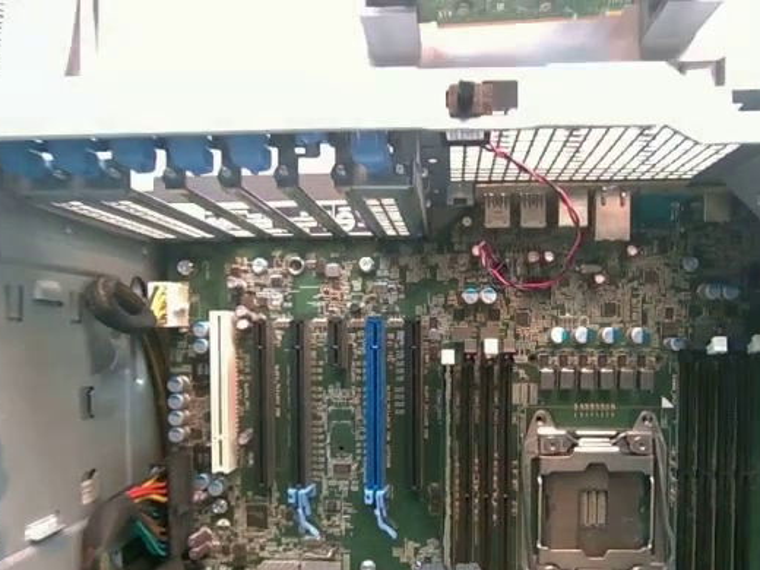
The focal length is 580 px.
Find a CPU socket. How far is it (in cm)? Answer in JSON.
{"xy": [592, 478], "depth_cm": 30.8}
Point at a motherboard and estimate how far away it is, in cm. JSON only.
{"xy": [395, 417], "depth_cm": 31.6}
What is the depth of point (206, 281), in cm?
31.9
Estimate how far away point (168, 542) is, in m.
0.30
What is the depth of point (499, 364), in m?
0.31
